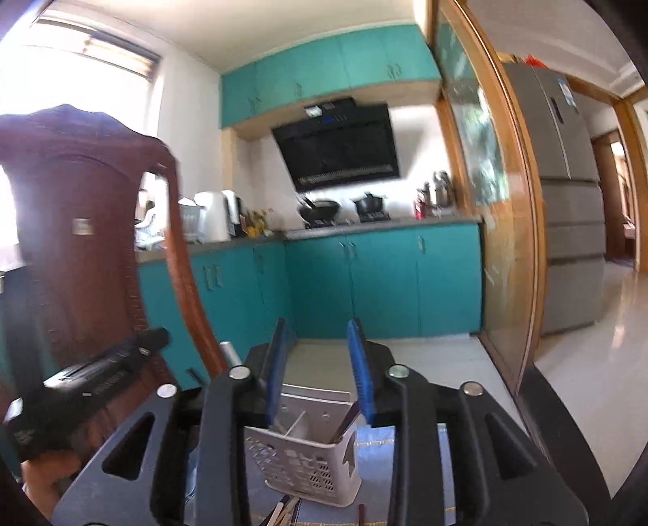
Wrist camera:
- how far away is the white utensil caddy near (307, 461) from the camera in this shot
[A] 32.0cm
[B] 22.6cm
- [B] 22.6cm
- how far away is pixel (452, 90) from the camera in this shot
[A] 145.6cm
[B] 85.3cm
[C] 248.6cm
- [A] 145.6cm
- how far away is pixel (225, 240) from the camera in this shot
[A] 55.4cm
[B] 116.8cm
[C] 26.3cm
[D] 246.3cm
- [B] 116.8cm
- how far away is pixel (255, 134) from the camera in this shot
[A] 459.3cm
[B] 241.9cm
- [B] 241.9cm
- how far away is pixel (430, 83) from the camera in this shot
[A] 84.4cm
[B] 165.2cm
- [B] 165.2cm
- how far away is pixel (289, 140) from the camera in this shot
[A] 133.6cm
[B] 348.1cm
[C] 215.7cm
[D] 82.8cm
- [C] 215.7cm
